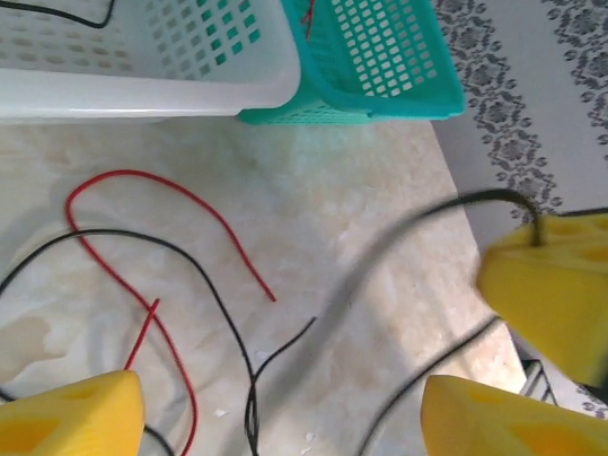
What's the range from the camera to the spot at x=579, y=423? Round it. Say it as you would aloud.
Three inches
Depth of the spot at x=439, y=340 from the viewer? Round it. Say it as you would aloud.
Twenty inches
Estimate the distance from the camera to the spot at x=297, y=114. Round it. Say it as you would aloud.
Thirteen inches
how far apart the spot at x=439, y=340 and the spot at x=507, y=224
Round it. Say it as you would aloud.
Eleven inches
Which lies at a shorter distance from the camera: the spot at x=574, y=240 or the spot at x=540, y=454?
The spot at x=540, y=454
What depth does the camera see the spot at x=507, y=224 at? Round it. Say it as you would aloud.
Twenty-seven inches
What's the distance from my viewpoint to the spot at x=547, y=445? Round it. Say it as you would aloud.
Three inches
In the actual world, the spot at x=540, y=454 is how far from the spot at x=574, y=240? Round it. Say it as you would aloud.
Three inches
